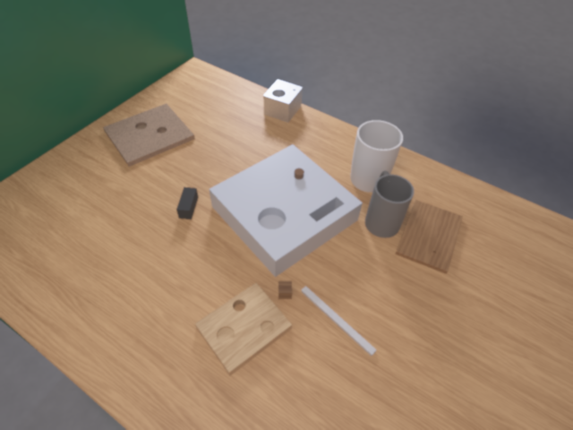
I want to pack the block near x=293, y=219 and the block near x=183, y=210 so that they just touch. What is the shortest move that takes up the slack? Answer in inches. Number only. 1.2
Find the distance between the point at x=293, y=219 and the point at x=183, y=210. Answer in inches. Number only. 7.9
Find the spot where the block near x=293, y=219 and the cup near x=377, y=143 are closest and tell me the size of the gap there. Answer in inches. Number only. 2.1
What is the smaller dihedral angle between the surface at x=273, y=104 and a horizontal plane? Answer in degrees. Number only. 89
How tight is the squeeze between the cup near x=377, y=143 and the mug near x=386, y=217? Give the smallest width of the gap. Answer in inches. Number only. 0.2
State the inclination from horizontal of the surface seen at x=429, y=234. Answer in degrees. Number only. 0
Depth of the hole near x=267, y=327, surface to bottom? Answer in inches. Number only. 0.2
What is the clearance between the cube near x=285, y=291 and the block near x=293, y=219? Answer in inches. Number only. 0.8
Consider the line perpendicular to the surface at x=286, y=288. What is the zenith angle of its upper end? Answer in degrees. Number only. 2
